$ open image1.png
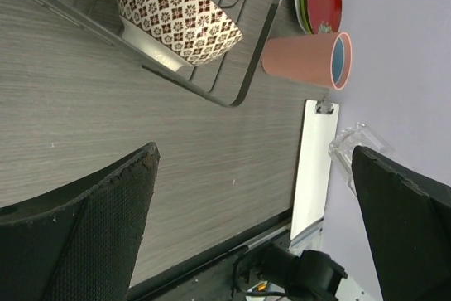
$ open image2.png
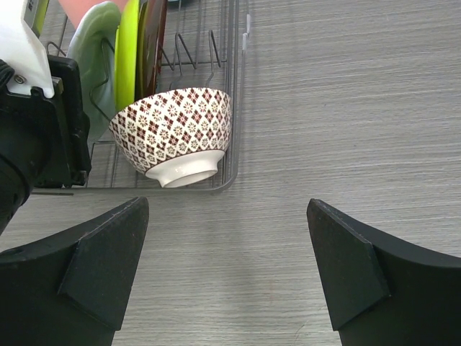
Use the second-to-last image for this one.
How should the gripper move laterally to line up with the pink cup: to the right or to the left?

right

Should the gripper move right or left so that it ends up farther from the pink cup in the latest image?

right

